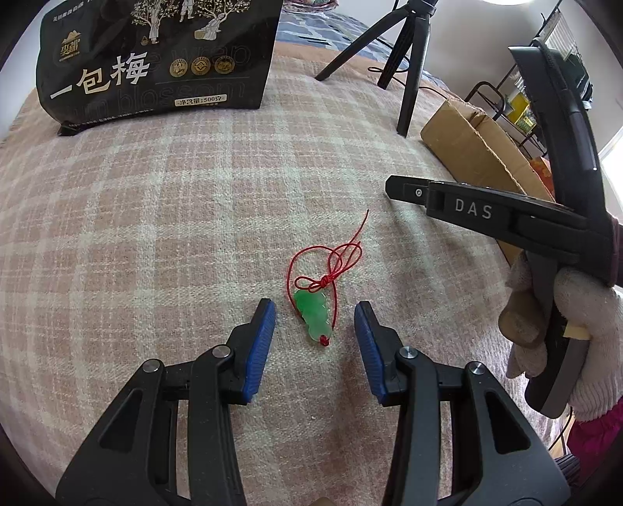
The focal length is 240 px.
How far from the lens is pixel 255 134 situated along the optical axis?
0.174m

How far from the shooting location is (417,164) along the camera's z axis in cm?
21.8

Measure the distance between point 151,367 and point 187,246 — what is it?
7.3 centimetres

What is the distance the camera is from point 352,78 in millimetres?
289

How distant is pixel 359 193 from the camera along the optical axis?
174 mm

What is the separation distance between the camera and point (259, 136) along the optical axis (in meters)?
0.173

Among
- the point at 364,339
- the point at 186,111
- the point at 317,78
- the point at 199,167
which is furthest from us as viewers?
the point at 317,78

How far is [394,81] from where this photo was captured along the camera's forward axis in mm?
333

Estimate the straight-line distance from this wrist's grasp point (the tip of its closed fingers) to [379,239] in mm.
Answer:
66

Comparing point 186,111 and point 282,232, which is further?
point 186,111

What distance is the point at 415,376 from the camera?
2.44 inches

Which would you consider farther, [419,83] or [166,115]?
[419,83]

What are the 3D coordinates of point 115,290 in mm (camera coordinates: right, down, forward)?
(-107, 25, 96)

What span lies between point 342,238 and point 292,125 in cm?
11.3

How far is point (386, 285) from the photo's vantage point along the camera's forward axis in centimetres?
14.4

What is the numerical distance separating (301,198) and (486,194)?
11.1 centimetres

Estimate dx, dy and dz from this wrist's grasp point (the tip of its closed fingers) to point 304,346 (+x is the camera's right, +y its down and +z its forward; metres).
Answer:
(-0.004, 0.017, -0.015)

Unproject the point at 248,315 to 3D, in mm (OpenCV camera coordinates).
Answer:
(-32, 35, 115)

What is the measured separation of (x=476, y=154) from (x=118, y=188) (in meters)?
0.309

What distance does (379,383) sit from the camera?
0.066 m

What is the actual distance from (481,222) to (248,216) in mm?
123

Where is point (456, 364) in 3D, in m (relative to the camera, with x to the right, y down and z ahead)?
(0.102, 0.084, 0.131)

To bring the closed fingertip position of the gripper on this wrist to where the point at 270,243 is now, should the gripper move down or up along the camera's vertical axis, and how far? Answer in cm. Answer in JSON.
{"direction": "up", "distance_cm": 3.6}

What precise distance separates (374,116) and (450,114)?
8.9 centimetres

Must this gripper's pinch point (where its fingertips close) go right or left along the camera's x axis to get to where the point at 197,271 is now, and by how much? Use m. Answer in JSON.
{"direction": "left", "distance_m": 0.060}

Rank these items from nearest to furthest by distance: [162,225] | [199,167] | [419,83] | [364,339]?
1. [364,339]
2. [162,225]
3. [199,167]
4. [419,83]

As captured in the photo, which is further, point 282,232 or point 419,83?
point 419,83
